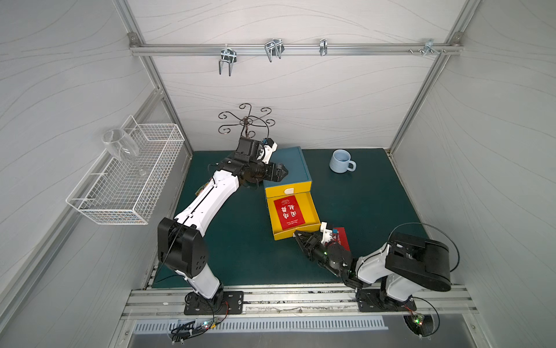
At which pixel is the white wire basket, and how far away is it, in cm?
(116, 190), 67.3 cm
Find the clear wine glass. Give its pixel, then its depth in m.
(122, 146), 0.673 m
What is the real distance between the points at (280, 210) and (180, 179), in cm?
62.8
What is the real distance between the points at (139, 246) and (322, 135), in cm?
100.2
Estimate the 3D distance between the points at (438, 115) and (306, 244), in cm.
79.1
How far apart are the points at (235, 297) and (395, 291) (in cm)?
52.8
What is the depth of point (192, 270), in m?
0.454
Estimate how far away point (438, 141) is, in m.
0.912
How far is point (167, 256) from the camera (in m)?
0.468
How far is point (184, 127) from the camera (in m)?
1.129
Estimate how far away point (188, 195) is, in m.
1.034
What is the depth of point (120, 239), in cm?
72.4
